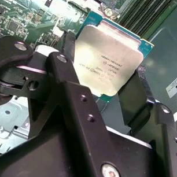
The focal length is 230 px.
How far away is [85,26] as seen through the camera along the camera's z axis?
13.2cm

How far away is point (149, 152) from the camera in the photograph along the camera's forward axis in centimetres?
9.2

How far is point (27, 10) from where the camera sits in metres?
0.289

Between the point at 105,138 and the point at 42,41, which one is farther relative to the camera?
the point at 42,41

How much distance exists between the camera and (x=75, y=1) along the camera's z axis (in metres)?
0.276

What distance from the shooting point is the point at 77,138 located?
0.229ft

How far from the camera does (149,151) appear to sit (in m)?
0.093

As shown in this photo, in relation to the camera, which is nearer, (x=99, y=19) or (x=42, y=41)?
(x=99, y=19)

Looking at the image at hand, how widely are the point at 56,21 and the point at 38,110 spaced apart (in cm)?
21.4

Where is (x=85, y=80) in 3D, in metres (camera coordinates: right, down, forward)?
(-0.002, -0.006, 0.151)

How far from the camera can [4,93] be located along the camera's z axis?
10.0cm

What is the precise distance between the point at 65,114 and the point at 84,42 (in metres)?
0.067

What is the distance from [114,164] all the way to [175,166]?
2.7cm

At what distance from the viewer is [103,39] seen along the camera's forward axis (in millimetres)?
136

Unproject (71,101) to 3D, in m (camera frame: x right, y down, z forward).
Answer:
(-0.006, 0.004, 0.082)

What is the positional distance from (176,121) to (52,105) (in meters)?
0.139

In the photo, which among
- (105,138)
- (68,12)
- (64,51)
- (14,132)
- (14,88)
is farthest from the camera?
(14,132)
